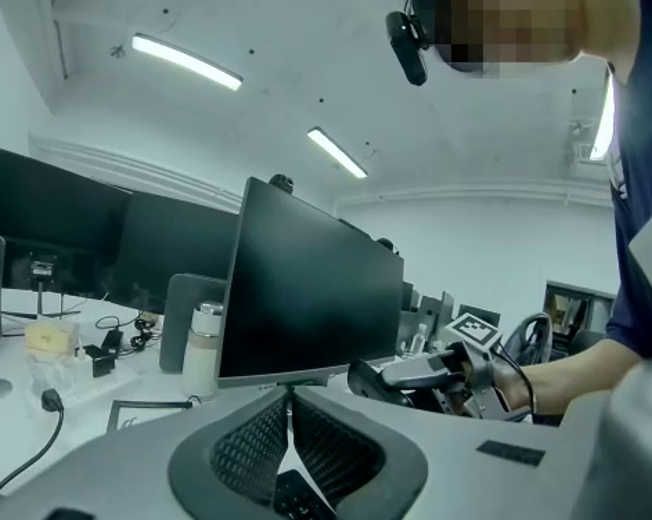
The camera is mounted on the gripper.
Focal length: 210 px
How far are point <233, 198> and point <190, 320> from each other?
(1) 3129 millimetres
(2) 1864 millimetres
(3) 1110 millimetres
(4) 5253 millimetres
(1) 3129 millimetres

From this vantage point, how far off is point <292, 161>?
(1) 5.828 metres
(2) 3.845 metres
(2) 3.845 metres

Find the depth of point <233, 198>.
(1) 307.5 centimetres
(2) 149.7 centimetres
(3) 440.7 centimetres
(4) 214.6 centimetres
(1) 307.5 centimetres

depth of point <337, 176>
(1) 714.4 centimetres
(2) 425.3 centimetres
(2) 425.3 centimetres

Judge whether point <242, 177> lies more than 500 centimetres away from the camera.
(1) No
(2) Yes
(1) No

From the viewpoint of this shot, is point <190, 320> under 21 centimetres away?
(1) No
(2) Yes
(1) No

